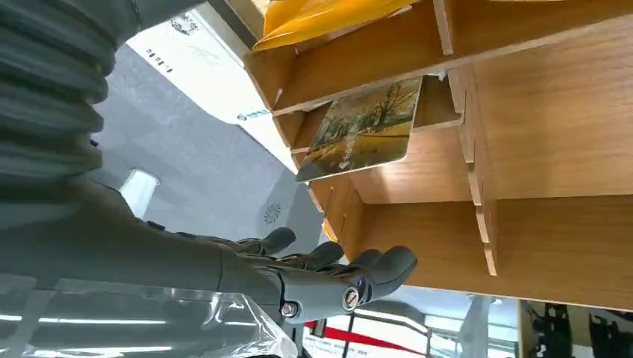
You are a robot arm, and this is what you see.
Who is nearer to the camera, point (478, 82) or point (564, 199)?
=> point (478, 82)
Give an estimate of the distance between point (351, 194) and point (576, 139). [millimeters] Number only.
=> 144
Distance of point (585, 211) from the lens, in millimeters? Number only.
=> 183
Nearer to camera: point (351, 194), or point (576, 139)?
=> point (576, 139)
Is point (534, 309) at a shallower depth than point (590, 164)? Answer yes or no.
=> No.
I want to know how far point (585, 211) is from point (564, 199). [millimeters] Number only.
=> 12
